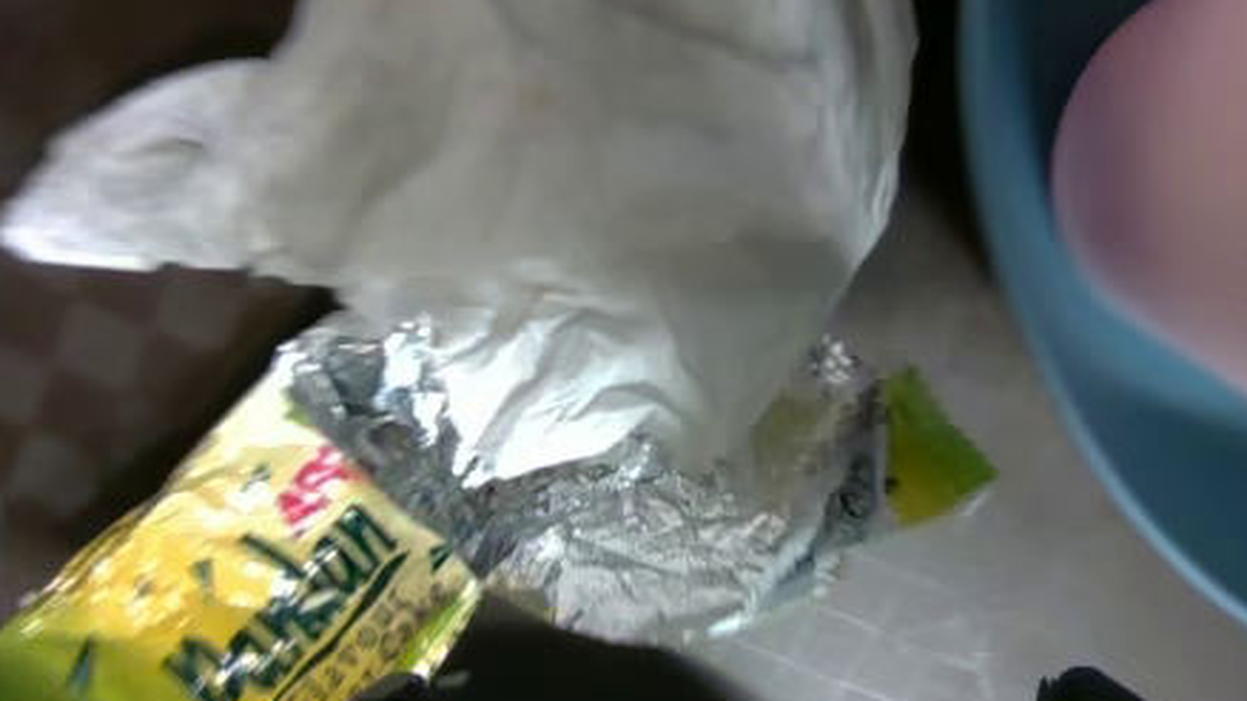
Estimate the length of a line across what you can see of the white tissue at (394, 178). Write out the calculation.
Real size: about 12.9 cm
Edges: (32, 178), (895, 178)
Apparent size = 895 - 32 = 863 px
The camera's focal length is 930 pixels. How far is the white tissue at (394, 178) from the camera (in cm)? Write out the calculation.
Distance = focal length * real size / apparent size = 930 * 12.9 / 863 = 13.9 cm
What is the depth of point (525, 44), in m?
0.13
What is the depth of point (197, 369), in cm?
15.5
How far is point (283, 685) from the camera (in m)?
0.15
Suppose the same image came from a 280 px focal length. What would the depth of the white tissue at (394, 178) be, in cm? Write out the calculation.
Distance = focal length * real size / apparent size = 280 * 12.9 / 863 = 4.2 cm
